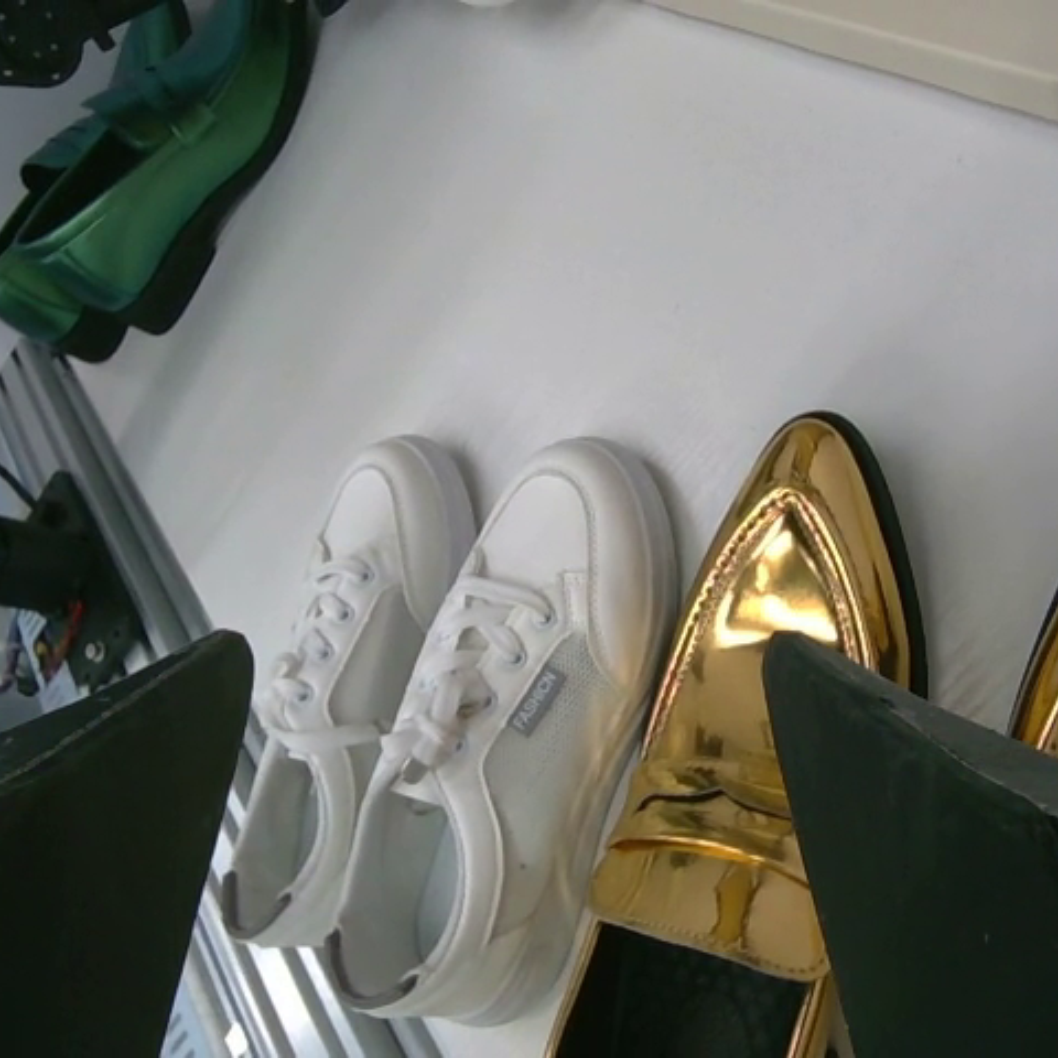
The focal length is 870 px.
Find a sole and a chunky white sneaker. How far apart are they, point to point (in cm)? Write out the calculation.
Sole: pixel (166, 296), depth: about 63.3 cm
Chunky white sneaker: pixel (510, 743), depth: about 32.2 cm
Difference across the image: about 36.3 cm
Depth difference = 63.3 - 32.2 = 31.1 cm
Straight-line distance = sqrt(difference across the image^2 + depth difference^2) = sqrt(36.3^2 + 31.1^2) = 47.8 cm
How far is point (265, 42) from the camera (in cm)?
59.0
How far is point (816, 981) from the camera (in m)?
0.228
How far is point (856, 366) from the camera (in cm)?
33.5
